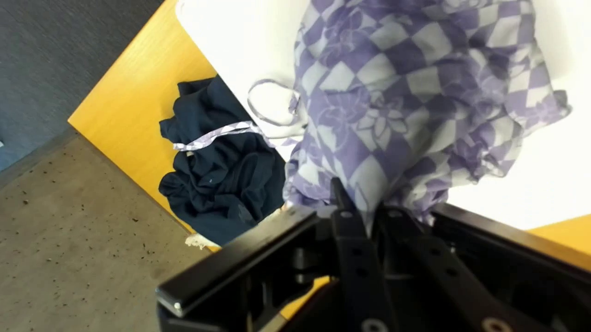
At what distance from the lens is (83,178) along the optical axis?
1.965 ft

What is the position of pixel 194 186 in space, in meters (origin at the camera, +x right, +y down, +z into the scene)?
(-0.146, 0.029, 0.493)

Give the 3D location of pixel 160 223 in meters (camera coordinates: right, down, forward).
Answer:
(-0.267, 0.114, 0.672)

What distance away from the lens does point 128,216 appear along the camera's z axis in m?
0.63

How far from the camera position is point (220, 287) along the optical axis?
0.09 metres

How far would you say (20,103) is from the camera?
1.65 meters

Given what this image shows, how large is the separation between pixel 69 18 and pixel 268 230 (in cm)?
163.2

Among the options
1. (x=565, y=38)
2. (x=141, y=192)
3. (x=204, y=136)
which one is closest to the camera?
(x=565, y=38)

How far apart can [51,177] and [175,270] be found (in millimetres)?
268

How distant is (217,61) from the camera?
0.31 m

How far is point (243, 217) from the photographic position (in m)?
0.48

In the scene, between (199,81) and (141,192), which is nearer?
(199,81)

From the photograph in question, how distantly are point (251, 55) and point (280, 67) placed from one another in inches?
1.10

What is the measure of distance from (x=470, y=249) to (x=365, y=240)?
0.04 meters

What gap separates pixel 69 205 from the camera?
1.846ft

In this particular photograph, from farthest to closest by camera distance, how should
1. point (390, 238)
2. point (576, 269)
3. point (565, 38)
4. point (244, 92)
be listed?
1. point (244, 92)
2. point (565, 38)
3. point (390, 238)
4. point (576, 269)

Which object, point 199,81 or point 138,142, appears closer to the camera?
point 199,81

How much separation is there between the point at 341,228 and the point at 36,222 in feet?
1.91

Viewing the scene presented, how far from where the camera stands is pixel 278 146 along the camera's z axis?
0.34m

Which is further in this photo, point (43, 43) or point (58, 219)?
point (43, 43)

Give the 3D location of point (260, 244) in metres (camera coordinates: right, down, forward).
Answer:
(-0.011, 0.025, 0.106)

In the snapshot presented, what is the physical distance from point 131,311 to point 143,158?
263mm

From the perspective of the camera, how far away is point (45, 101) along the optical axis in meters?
1.61
